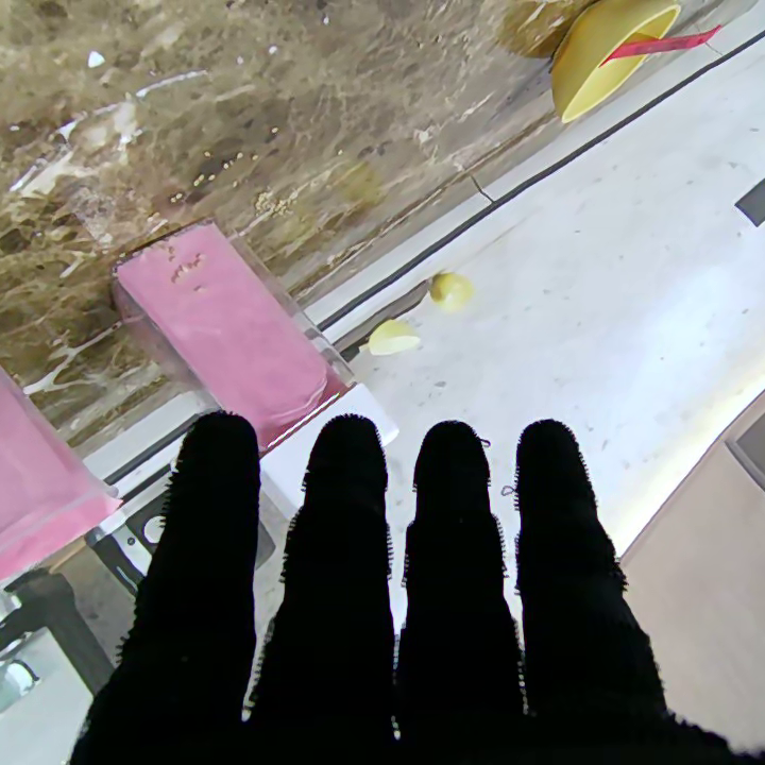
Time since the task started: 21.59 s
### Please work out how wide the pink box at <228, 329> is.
About 0.064 m across.

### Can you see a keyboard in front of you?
No, there isn't one.

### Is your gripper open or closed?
It looks open, with its black fingers extended and gaps between them.

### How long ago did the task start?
21.59 s

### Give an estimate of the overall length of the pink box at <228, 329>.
0.102 m.

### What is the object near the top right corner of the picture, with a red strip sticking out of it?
A yellow bowl

